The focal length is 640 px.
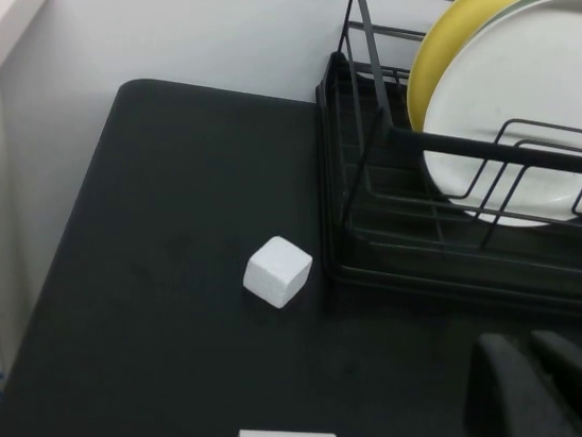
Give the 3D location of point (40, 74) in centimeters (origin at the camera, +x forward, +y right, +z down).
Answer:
(71.6, -28.1, -16.1)

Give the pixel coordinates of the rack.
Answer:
(352, 167)

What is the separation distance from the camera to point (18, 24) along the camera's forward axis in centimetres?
60.1

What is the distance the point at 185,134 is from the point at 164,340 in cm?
25.7

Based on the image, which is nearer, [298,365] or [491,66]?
[298,365]

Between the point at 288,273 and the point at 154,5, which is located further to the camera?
the point at 154,5

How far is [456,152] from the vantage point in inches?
16.46

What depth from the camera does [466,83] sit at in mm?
528

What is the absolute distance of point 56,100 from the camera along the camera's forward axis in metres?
0.74

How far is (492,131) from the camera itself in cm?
55.0

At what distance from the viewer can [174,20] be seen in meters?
0.68

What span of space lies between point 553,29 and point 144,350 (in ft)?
1.27

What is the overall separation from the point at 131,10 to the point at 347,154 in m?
0.28

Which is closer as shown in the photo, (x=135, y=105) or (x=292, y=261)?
(x=292, y=261)

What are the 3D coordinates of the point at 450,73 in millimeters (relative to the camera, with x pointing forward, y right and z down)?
(520, 128, -116)

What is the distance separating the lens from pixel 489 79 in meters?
0.53

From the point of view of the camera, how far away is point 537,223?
0.56 metres

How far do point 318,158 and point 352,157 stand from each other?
39mm
